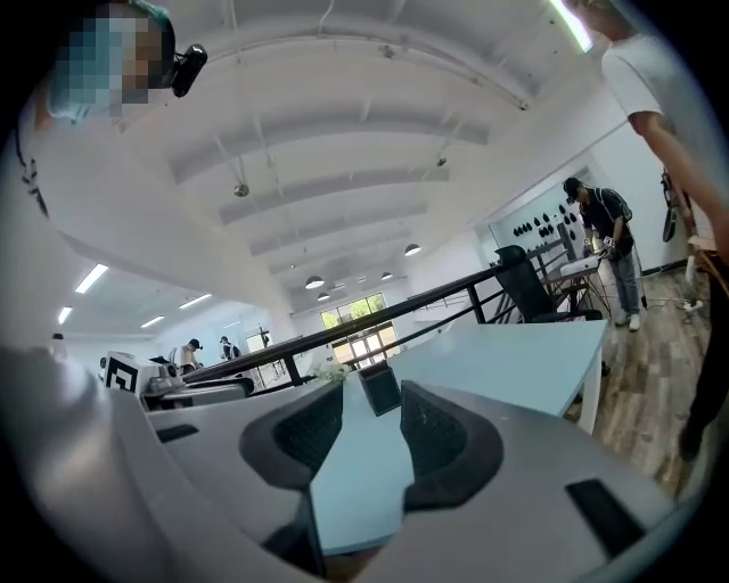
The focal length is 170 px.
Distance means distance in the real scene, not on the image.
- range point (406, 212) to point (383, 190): 155 cm.
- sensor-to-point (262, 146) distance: 179 cm.
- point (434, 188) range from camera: 465 cm.
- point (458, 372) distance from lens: 53 cm.
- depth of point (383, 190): 413 cm.
